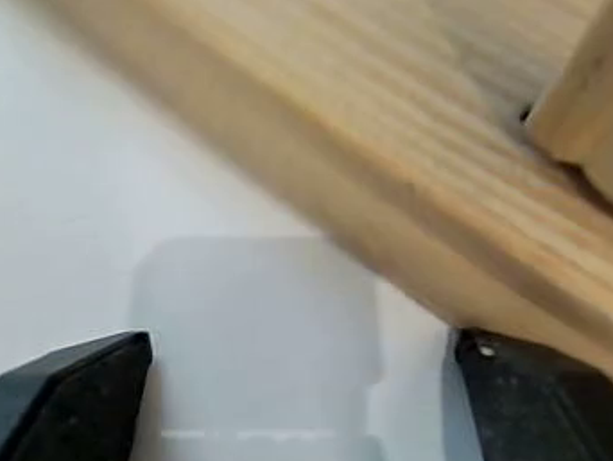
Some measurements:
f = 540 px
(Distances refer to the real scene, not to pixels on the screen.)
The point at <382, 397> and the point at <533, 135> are 5.2 cm apart.
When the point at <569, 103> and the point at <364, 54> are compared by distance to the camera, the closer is the point at <569, 103>.
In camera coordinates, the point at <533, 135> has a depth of 9.0 cm.
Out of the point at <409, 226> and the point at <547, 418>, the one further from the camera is the point at <409, 226>.
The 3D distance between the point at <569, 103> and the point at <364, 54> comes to 3.9 cm.
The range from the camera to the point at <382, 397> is 9.8 cm.
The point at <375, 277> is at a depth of 11.1 cm.
